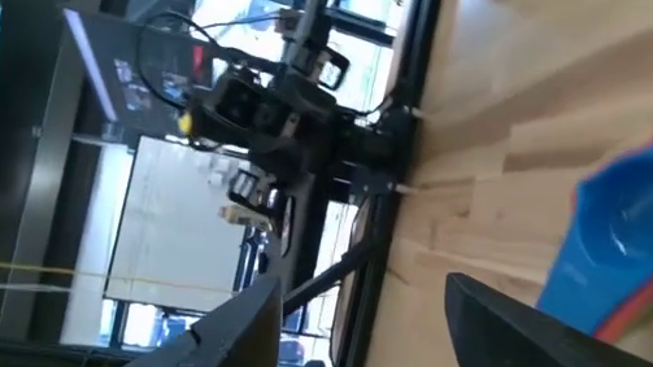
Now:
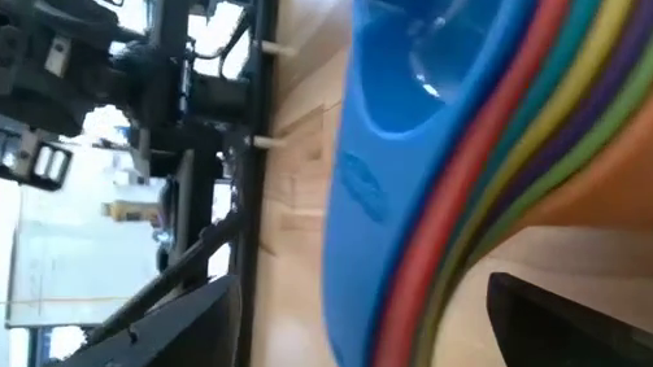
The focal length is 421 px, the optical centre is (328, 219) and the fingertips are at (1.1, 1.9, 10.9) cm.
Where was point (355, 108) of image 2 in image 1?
[578, 246]
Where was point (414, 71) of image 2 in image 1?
[612, 236]
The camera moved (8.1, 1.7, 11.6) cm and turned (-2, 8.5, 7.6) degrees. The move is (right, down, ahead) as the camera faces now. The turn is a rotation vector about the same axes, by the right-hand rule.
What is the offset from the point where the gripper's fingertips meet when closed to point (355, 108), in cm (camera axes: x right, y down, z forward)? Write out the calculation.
Match in image 1: (578, 246)
Lens distortion: small
Corrected for the turn = (578, 246) rotated by (2, -8.5, -7.6) degrees = (500, 203)
Shift in x = 500 - 355 = 145 px
Pixels from centre = 500 - 328 = 172 px
Depth = (focal length * move right - pixels from centre * move ahead) / shift = (421 * 8.1 - 172 * 11.6) / 145 = (3410.1 - 1995.2) / 145 = 1414.9 / 145 = 9.8 cm
Right of the camera = (x - centre x) * depth / focal length = (355 - 328) * 9.8 / 421 = 0.6 cm
Down from the camera = (y - centre y) * depth / focal length = (108 - 219) * 9.8 / 421 = -2.6 cm
From the fingertips = (right, down, depth) - fingertips = (0.6, -2.6, 9.8) - (1.1, 1.9, 10.9) = (-0.5, -4.5, -1.1) cm
Between the fingers? no
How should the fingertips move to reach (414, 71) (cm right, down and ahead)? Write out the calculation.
Match in image 1: (612, 236)
Lens distortion: small
Corrected for the turn = (612, 236) rotated by (2, -8.5, -7.6) degrees = (528, 190)
Shift in y = 190 - 71 = 119 px
Pixels from centre = 190 - 219 = -29 px
Depth = (focal length * move down - pixels from centre * move ahead) / shift = (421 * 1.7 - (-29) * 11.6) / 119 = (715.7 - (-336.4)) / 119 = 1052.1 / 119 = 8.8 cm
Right of the camera = (x - centre x) * depth / focal length = (414 - 328) * 8.8 / 421 = 1.8 cm
Down from the camera = (y - centre y) * depth / focal length = (71 - 219) * 8.8 / 421 = -3.1 cm
From the fingertips = (right, down, depth) - fingertips = (1.8, -3.1, 8.8) - (1.1, 1.9, 10.9) = (0.7, -5.0, -2.1) cm
Between the fingers? no
